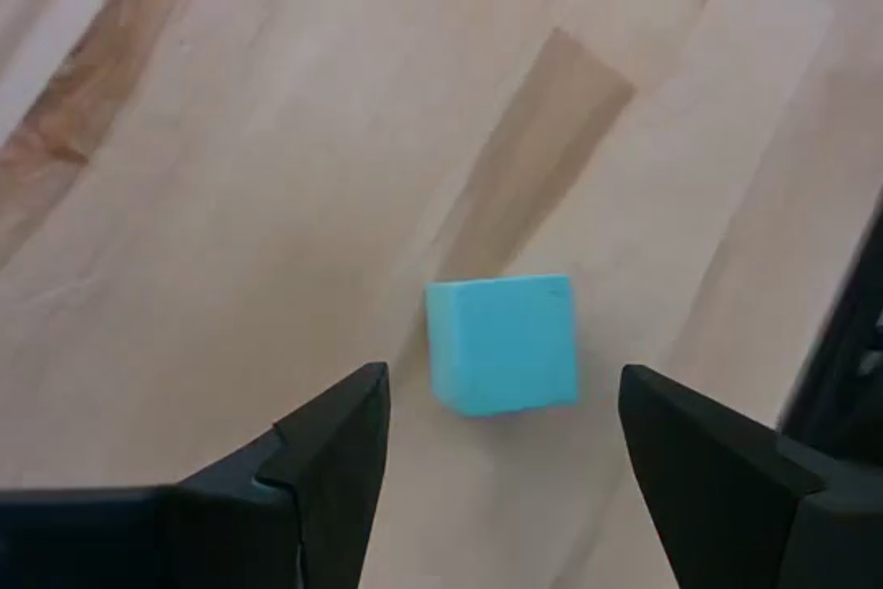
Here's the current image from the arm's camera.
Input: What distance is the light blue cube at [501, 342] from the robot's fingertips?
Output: approx. 17 millimetres
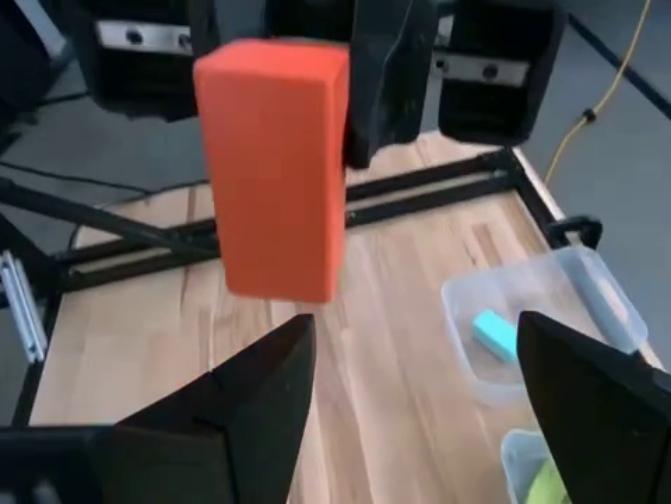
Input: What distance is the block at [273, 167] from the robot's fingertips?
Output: approx. 57 millimetres
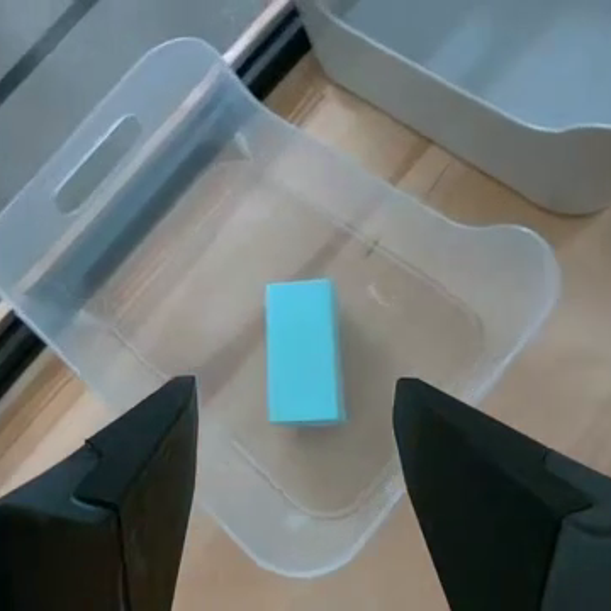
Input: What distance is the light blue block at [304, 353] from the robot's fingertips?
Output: approx. 119 millimetres
